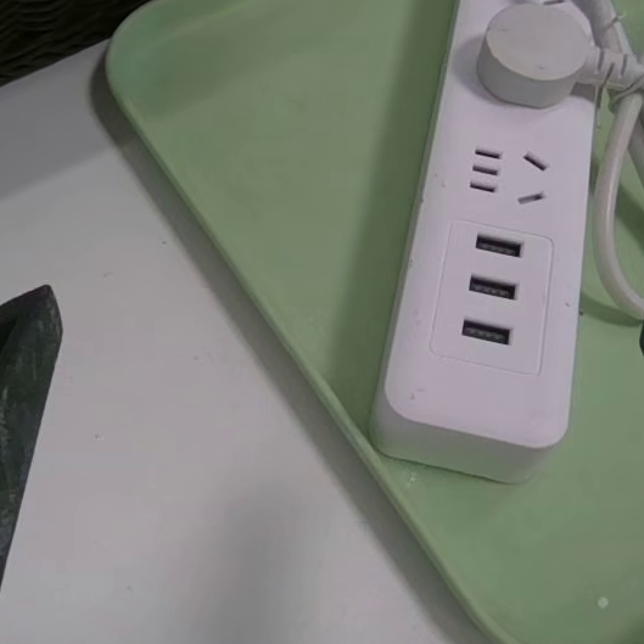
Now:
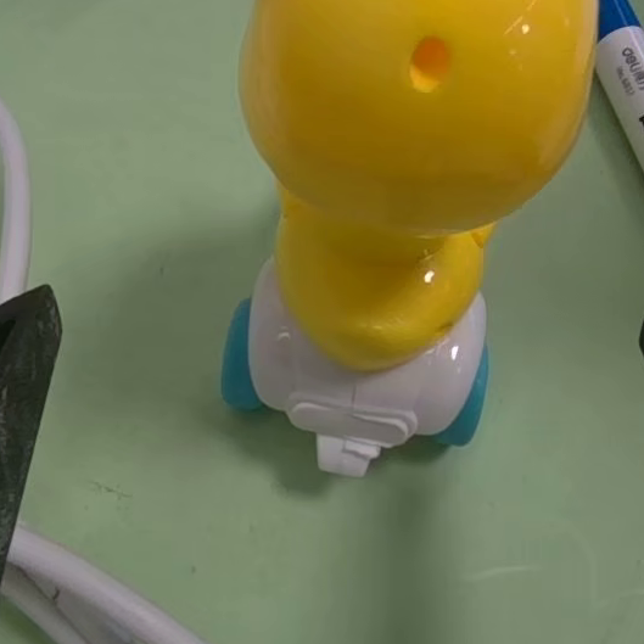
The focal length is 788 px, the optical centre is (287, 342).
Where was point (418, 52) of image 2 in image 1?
out of view
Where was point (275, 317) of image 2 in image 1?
out of view
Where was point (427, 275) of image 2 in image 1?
out of view
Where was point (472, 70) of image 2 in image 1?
out of view
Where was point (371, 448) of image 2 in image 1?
out of view
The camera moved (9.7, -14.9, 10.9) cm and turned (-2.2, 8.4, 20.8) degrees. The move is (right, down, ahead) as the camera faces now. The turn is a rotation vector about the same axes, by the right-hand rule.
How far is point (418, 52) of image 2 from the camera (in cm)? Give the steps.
Same point in image 1: out of view, so can't triangulate
Estimated depth ≈ 8.8 cm
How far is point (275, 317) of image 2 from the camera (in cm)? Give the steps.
Same point in image 1: out of view, so can't triangulate
Estimated depth ≈ 15.7 cm
